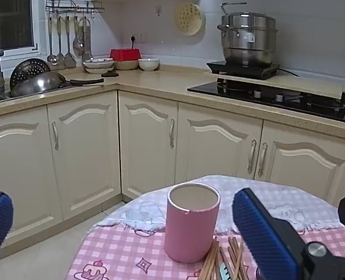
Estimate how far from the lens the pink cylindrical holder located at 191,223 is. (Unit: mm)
about 378 mm

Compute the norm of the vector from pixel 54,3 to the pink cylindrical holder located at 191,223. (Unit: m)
about 1.744 m

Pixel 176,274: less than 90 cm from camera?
yes

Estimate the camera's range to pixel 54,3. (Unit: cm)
about 151.8 cm

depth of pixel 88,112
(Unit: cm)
about 131.9 cm

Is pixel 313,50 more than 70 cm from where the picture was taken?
yes

